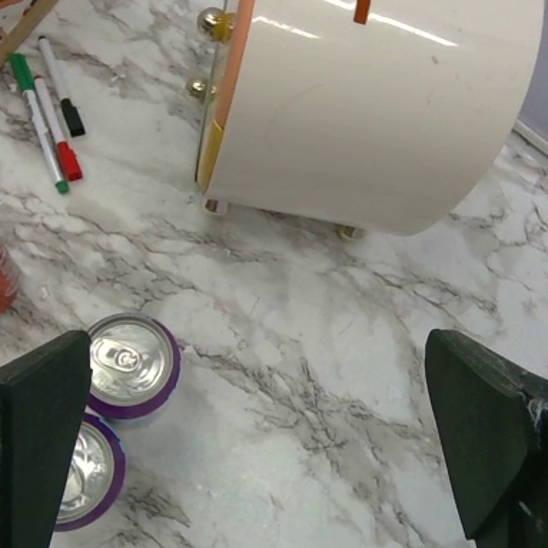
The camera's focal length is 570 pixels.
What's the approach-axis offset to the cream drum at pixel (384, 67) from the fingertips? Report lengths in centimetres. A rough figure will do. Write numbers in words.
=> Twenty centimetres.
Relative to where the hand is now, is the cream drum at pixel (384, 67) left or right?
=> Right.
